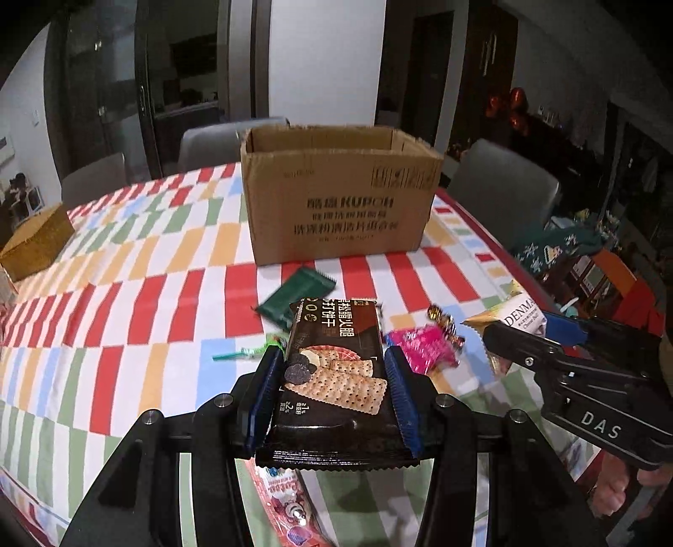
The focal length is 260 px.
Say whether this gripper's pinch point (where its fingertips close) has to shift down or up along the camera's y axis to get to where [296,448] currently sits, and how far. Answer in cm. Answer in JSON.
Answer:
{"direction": "down", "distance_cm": 2.5}

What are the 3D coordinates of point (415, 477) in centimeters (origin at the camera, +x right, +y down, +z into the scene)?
(6.7, 15.5, 16.1)

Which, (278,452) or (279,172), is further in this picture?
(279,172)

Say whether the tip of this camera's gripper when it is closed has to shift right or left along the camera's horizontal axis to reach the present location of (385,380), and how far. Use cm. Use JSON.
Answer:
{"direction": "right", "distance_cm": 2.4}

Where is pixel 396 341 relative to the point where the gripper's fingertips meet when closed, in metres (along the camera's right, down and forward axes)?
(0.058, 0.015, 0.095)

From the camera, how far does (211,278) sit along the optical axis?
306 mm

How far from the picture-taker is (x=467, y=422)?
0.202 feet

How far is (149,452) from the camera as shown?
46 millimetres

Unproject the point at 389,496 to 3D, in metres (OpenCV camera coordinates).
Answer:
(0.044, 0.165, 0.150)

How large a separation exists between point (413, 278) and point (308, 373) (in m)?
0.248

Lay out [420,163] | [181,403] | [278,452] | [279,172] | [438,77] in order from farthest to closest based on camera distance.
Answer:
[438,77] > [420,163] > [279,172] > [181,403] > [278,452]

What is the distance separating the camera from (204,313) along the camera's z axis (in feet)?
0.875

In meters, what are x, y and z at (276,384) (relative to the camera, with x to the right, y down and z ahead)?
(-0.023, 0.041, 0.101)

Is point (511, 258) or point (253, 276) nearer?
point (253, 276)

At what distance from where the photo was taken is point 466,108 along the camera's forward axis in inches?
71.18

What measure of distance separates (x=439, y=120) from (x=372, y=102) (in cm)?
153.7

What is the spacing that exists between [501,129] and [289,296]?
2.875 m

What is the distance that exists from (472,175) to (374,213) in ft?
2.210

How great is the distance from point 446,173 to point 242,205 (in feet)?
7.884

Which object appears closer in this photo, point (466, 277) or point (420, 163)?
point (420, 163)

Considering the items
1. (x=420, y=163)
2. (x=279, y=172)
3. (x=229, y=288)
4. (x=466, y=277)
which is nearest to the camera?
(x=279, y=172)

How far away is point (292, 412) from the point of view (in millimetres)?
94

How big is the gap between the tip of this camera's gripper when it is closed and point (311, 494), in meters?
0.127

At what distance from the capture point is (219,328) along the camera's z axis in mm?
255

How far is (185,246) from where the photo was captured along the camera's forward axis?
351mm

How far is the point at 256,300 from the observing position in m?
0.286

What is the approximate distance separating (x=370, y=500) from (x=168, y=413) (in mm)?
190
